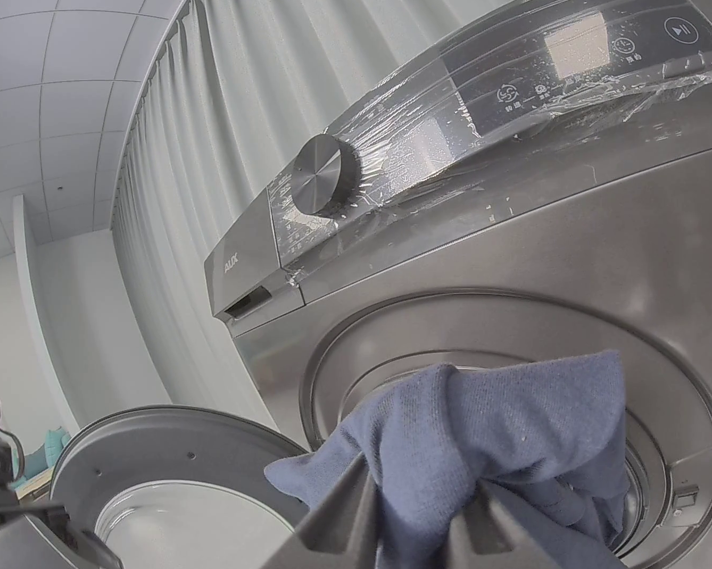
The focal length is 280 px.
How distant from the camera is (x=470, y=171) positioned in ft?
0.453

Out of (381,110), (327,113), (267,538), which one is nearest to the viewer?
(381,110)

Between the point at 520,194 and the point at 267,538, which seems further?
the point at 267,538

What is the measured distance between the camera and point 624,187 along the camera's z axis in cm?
9.2

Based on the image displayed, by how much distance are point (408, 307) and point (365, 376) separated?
9.6 centimetres

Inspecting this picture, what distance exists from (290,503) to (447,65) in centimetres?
45.4

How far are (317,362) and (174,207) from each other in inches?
71.97

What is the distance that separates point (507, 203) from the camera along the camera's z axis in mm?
132

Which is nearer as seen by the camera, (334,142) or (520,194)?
(520,194)

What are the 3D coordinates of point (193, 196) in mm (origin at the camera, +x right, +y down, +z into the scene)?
(-877, -474, 1382)

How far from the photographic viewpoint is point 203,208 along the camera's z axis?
133.6cm

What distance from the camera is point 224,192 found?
1176 mm

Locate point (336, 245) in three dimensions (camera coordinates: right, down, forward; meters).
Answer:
(-0.015, -0.030, 0.212)

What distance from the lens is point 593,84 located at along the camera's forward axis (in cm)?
8.4

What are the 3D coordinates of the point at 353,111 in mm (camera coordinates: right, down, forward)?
(-5, -126, 186)

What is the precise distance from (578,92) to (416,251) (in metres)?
0.128

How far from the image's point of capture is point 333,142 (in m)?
0.182

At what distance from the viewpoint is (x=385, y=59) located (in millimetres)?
664

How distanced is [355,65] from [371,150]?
77.0 cm

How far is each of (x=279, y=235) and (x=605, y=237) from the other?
0.245 m

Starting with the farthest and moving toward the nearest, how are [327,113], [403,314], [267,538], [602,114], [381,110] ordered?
[327,113] > [267,538] > [403,314] > [381,110] > [602,114]

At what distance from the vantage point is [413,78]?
15.1cm

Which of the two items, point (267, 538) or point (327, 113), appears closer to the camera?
point (267, 538)
